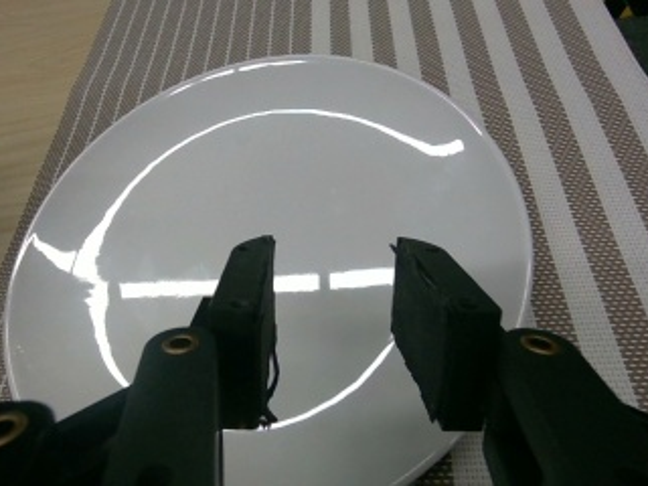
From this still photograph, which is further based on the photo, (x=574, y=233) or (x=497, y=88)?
(x=497, y=88)

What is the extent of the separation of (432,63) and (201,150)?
12.5 cm

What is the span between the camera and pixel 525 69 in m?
0.214

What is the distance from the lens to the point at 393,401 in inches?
5.53

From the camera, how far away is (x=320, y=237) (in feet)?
0.597

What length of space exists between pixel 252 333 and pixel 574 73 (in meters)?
0.209

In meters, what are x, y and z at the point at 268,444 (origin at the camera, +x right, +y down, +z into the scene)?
(-0.018, 0.064, 0.138)

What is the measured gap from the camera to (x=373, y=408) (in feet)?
0.462

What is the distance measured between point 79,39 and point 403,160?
0.824 feet

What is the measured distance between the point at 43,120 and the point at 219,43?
0.382 ft

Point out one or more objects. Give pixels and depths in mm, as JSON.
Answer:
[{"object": "placemat", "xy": [616, 191], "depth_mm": 175}]

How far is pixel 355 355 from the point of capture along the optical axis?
0.507 feet

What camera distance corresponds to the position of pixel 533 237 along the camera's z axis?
170mm

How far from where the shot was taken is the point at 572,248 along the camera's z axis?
0.166m

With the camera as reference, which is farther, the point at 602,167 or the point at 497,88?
the point at 497,88

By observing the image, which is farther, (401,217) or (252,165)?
(252,165)

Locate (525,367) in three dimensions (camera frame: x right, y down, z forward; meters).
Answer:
(0.028, 0.018, 0.064)

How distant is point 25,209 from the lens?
219mm
